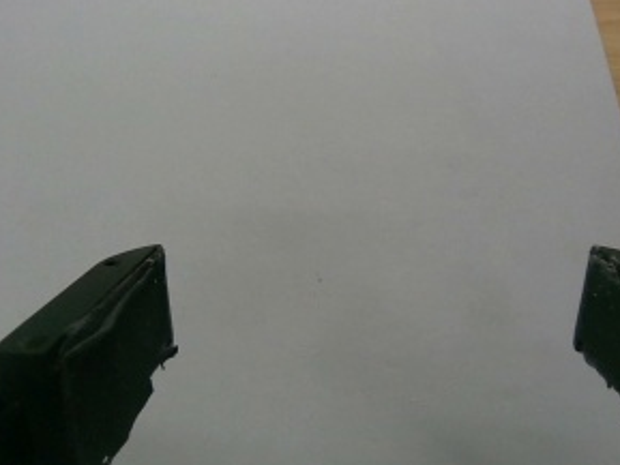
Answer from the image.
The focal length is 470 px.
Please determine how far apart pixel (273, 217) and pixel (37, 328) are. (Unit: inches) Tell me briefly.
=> Estimated: 4.7 inches.
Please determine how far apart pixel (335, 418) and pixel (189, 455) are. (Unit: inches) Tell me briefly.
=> Estimated: 1.6 inches.
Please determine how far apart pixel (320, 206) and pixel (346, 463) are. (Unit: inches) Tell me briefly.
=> Estimated: 3.6 inches.
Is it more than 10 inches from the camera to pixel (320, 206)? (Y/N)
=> N
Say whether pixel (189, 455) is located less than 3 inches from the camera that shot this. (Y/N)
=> N
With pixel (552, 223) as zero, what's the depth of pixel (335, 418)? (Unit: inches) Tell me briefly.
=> Close to -1.5 inches.
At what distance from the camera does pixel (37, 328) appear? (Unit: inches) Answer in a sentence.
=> I'd estimate 2.5 inches.
